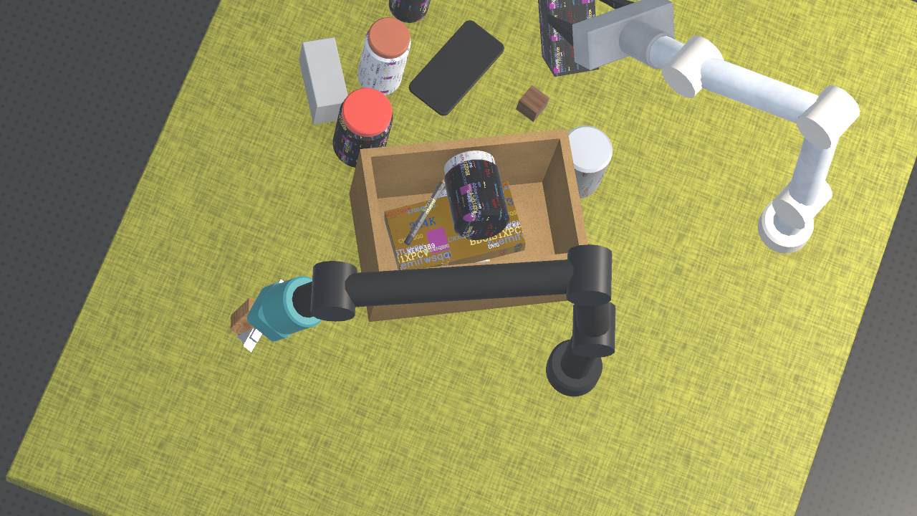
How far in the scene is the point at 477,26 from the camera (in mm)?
4558

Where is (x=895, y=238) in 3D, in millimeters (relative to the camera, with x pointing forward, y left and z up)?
(5234, -752, 34)

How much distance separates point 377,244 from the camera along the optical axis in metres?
4.242

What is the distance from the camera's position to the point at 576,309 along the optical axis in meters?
4.121

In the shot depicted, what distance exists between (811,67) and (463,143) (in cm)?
62.2

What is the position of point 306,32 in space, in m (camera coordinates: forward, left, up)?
(4.529, 0.226, 0.336)

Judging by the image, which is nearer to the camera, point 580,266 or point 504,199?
point 580,266

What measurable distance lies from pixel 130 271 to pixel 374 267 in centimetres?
36.4

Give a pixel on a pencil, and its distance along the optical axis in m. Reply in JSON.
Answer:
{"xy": [425, 213], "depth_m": 4.327}

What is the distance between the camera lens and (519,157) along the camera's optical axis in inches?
172.39

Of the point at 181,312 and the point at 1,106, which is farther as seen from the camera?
the point at 1,106

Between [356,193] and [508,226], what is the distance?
0.740 feet

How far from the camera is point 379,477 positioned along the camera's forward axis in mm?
4302

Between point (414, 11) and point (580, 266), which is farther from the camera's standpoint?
point (414, 11)

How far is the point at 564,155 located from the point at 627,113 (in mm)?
256

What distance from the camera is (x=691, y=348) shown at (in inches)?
174.38

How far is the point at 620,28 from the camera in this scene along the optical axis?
4334mm

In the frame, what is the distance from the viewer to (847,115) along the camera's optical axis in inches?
163.30

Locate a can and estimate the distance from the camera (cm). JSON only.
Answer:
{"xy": [589, 157], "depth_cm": 439.5}
